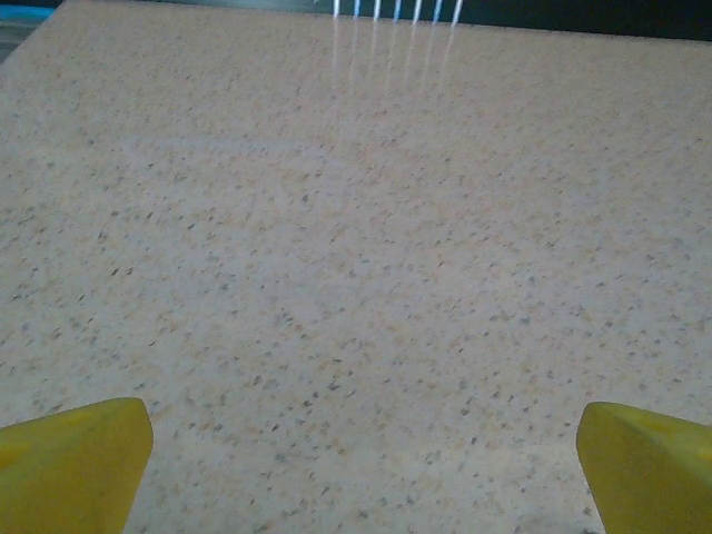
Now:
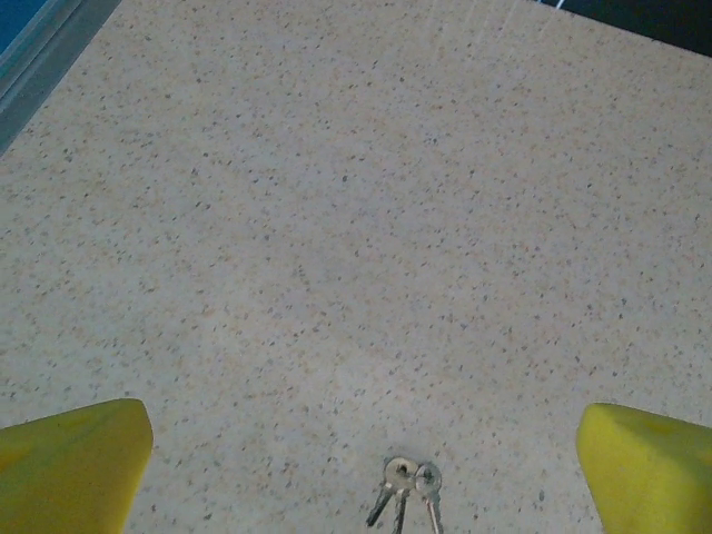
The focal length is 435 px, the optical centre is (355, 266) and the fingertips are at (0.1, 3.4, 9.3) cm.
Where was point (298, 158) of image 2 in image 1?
[240, 190]
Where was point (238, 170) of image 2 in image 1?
[164, 220]
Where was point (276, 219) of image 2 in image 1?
[231, 262]
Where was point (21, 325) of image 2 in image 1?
out of view
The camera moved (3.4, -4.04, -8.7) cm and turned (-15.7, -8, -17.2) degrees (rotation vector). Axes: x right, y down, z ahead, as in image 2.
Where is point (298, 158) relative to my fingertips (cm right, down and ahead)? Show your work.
In image 1: (240, 190)
Lens distortion: small
Without the rotation = (240, 190) rotated by (15.7, 8, 17.2) degrees = (343, 38)
Parallax in y = 38 - 158 = -120 px
Pixels from centre = 38 - 266 = -228 px
Depth = (focal length · move down - pixels from centre · move ahead) / parallax = (435 · (-4.04) - (-228) · (-8.7)) / (-120) = (-1757.4 - 1983.6) / (-120) = -3741 / (-120) = 31.2 cm
Right of the camera = (x - centre x) · depth / focal length = (298 - 355) · 31.2 / 435 = -4.1 cm
Down from the camera = (y - centre y) · depth / focal length = (158 - 266) · 31.2 / 435 = -7.7 cm
From the fingertips = (right, down, depth) - fingertips = (-4.1, -7.7, 31.2) - (0.1, 3.4, 9.3) = (-4.2, -11.1, 21.9) cm
Between the fingers? no
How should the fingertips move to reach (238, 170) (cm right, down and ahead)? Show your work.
In image 1: (164, 220)
Lens distortion: small
Without the rotation = (164, 220) rotated by (15.7, 8, 17.2) degrees = (260, 50)
Parallax in y = 50 - 170 = -120 px
Pixels from centre = 50 - 266 = -216 px
Depth = (focal length · move down - pixels from centre · move ahead) / parallax = (435 · (-4.04) - (-216) · (-8.7)) / (-120) = (-1757.4 - 1879.2) / (-120) = -3636.6 / (-120) = 30.3 cm
Right of the camera = (x - centre x) · depth / focal length = (238 - 355) · 30.3 / 435 = -8.1 cm
Down from the camera = (y - centre y) · depth / focal length = (170 - 266) · 30.3 / 435 = -6.7 cm
From the fingertips = (right, down, depth) - fingertips = (-8.1, -6.7, 30.3) - (0.1, 3.4, 9.3) = (-8.2, -10.1, 21.0) cm
Between the fingers? no
